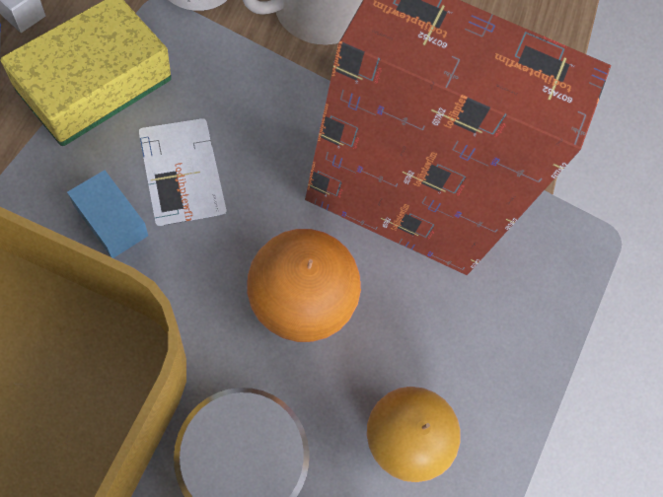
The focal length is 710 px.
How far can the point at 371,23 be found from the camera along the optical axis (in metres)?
0.381

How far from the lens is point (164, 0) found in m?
0.604

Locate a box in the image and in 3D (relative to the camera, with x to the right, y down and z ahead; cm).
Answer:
[447,124], at (6.4, -6.9, 39.6)

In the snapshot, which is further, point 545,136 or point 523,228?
point 523,228

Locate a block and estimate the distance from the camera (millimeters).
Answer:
[109,214], 499 millimeters

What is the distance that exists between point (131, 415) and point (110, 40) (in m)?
0.281

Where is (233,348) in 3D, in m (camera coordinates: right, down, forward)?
(-0.070, 0.071, 0.499)

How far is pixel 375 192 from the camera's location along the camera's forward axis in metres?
0.493

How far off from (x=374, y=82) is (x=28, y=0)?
1.082ft

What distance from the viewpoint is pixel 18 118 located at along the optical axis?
21.44 inches

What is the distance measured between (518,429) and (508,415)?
1.1 centimetres

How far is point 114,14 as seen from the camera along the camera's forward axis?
54.4cm

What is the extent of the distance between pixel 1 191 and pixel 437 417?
0.354 metres

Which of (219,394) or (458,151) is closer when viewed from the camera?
(458,151)

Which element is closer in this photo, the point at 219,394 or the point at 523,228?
the point at 219,394

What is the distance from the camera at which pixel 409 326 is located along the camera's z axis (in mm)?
522

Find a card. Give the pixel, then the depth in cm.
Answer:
(182, 172), 54.4 cm

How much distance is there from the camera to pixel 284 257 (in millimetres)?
455

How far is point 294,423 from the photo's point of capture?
451 millimetres

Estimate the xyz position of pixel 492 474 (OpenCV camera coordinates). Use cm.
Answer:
(11.0, 15.5, 49.0)
